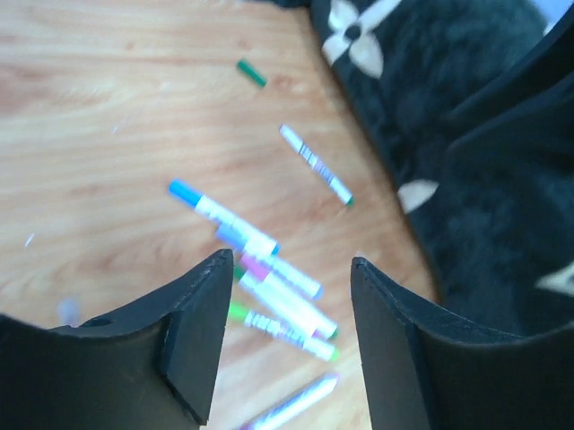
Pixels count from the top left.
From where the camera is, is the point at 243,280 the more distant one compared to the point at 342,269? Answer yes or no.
No.
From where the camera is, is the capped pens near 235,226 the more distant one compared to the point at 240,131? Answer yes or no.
No.
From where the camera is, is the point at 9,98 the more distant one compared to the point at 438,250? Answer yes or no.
No.
